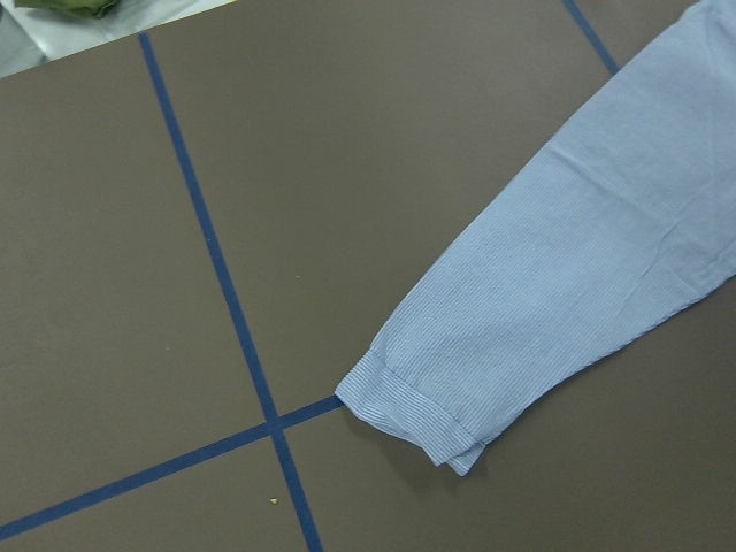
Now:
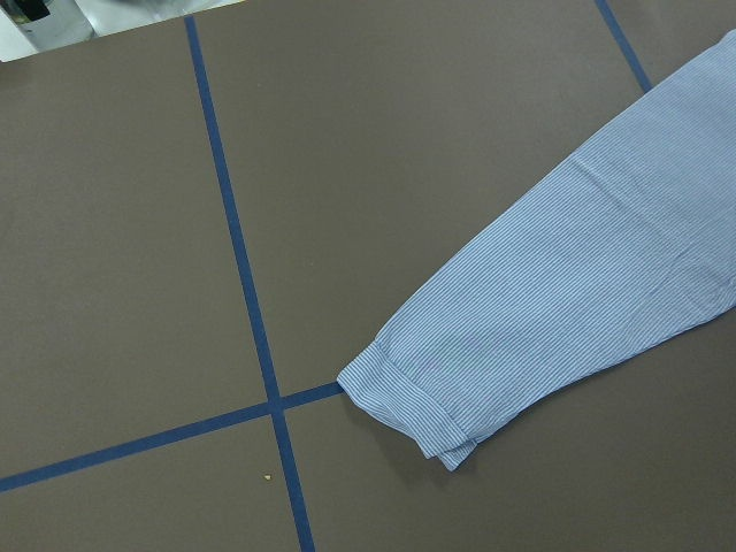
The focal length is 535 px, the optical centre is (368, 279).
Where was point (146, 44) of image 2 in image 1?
[103, 63]
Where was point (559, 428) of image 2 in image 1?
[565, 420]
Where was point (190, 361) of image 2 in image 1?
[180, 389]
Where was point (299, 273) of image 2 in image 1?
[286, 286]
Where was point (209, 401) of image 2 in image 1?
[205, 429]
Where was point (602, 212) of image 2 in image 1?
[585, 198]
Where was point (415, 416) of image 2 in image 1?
[420, 423]
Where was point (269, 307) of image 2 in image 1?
[258, 325]
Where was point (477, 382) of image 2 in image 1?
[479, 381]
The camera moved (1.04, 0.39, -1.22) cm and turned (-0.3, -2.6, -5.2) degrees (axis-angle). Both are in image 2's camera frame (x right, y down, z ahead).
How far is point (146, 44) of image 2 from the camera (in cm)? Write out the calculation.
Same point in image 1: (103, 63)
Lens distortion: small
Corrected for the turn = (103, 63) rotated by (0.3, 2.6, 5.2) degrees = (152, 42)
Disparity in x = 152 - 146 = 6 px, too small to triangulate
Depth ~ 53.3 cm
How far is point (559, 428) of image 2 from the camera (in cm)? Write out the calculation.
Same point in image 1: (565, 420)
Lens distortion: small
Corrected for the turn = (565, 420) rotated by (0.3, 2.6, 5.2) degrees = (579, 438)
Disparity in x = 579 - 559 = 20 px
Pixels from centre = 579 - 368 = 211 px
Depth = (focal length * move right - pixels from centre * move ahead) / disparity = (535 * 1.04 - 211 * (-1.22)) / 20 = (556.4 - (-257.42)) / 20 = 813.82 / 20 = 40.7 cm
